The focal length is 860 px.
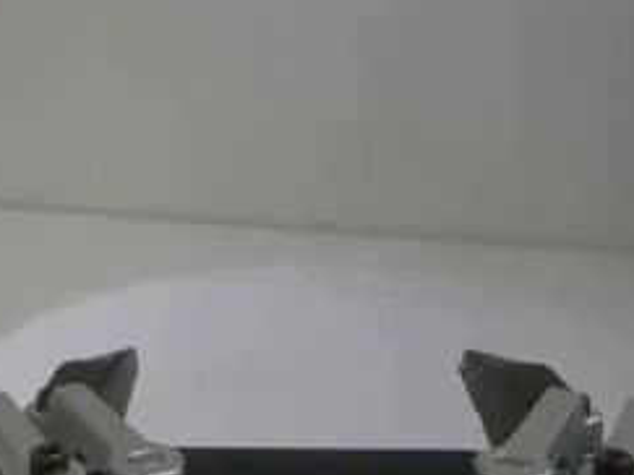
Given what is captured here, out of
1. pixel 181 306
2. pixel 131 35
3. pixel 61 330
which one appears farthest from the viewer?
pixel 131 35

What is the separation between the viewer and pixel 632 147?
65.3 cm

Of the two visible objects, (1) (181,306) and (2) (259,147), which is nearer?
(1) (181,306)

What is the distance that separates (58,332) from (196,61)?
0.958ft

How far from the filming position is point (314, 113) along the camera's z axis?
63.8 cm

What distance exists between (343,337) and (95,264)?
7.69 inches

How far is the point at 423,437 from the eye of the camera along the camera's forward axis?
0.394 metres

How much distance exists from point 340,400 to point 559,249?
0.325 metres

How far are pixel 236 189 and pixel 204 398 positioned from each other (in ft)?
0.920

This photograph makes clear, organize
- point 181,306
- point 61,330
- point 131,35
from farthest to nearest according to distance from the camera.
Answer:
point 131,35 → point 181,306 → point 61,330

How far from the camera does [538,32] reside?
62.2 centimetres

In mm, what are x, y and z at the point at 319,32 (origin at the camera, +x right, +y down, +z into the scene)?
(1, -151, 618)

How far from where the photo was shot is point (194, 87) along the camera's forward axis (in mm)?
630

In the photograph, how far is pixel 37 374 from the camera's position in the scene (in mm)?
366

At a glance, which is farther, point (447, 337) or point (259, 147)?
point (259, 147)

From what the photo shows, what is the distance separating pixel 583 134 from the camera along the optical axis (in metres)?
0.648

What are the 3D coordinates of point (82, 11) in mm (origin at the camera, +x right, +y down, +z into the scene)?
(-174, -167, 611)

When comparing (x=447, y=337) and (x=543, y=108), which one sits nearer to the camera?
(x=447, y=337)

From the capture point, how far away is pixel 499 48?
62.5cm

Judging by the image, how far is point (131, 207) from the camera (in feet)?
2.170

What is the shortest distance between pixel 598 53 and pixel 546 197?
11.3cm

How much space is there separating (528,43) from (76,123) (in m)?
0.342

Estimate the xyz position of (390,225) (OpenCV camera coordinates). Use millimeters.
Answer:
(55, -10, 668)
